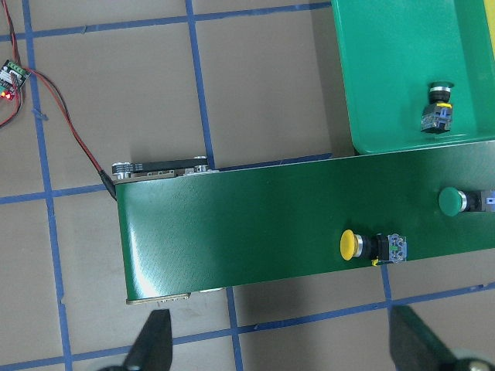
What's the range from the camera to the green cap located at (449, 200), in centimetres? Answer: 47.6 cm.
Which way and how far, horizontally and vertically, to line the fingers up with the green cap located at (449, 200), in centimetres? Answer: 25.1 cm to the right, 0.3 cm up.
